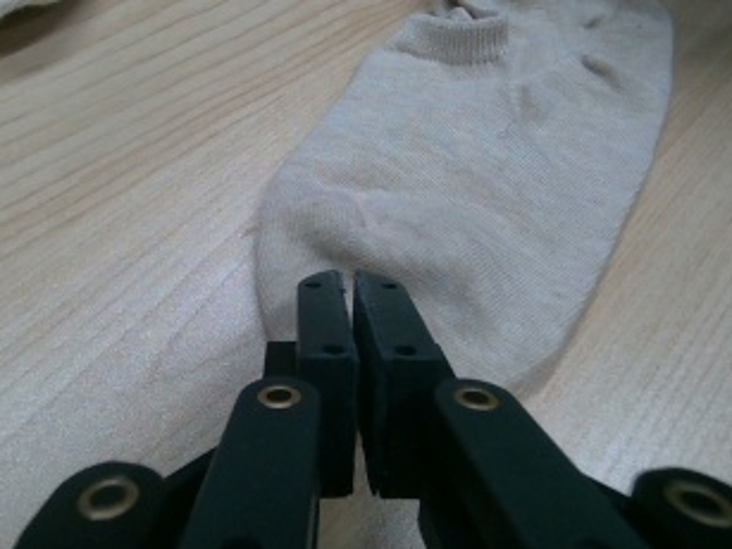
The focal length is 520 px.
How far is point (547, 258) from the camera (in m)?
0.123
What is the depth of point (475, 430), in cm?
6.1
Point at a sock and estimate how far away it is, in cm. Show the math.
Pixel: (458, 184)
Edge pixels: (308, 137), (633, 205)
Size in the image = sqrt((633 - 308)**2 + (205 - 137)**2) = 332 px
Real size ~ 8.8 cm
Distance from the camera = focal length * real size / size in the image = 520 * 8.8 / 332 = 13.8 cm
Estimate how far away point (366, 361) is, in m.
0.080
